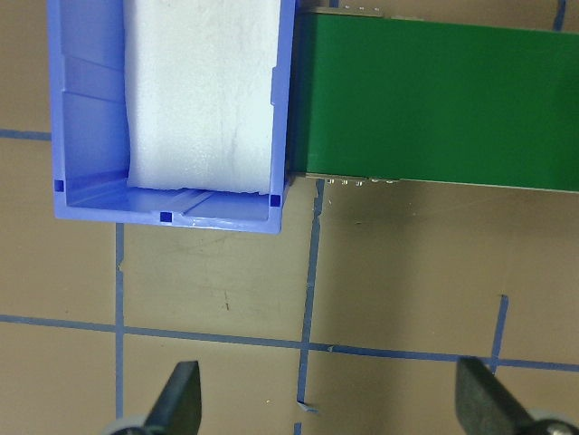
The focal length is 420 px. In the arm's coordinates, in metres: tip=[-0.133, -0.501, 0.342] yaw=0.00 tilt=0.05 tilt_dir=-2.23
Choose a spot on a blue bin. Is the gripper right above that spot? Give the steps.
Blue bin: at (91, 149)
Spot straight below the gripper: (312, 223)
Error right in the image ~ -0.211 m
Error up in the image ~ 0.091 m
Image right, in the arm's axes = (cos(yaw), sin(yaw)) = (cos(0.00), sin(0.00)) = (1.000, 0.000)
Image up, in the arm's axes = (-sin(yaw), cos(yaw)) = (0.000, 1.000)
Move = error right * image right + error up * image up = -0.211 * (1.000, 0.000) + 0.091 * (0.000, 1.000) = (-0.211, 0.091) m
Target = tip + move = (-0.133, -0.501) + (-0.211, 0.091) = (-0.344, -0.410) m
Length of the move = sqrt((-0.211)**2 + 0.091**2) = 0.230 m
Lined up (within 0.02 m)? 0.230 >= 0.02, so no
